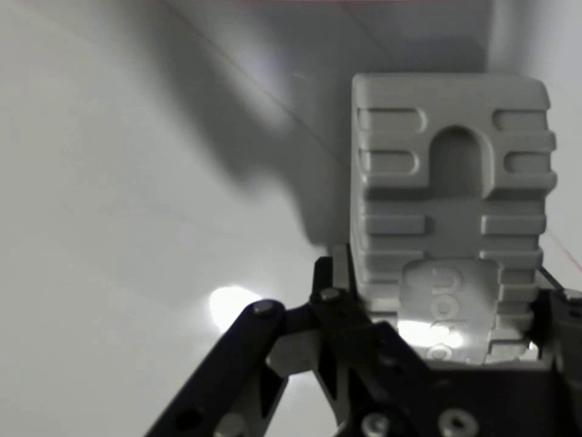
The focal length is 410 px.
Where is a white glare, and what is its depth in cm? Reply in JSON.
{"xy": [232, 298], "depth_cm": 17.3}
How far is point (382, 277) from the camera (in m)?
0.124
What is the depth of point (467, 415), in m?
0.073
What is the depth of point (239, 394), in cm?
8.7
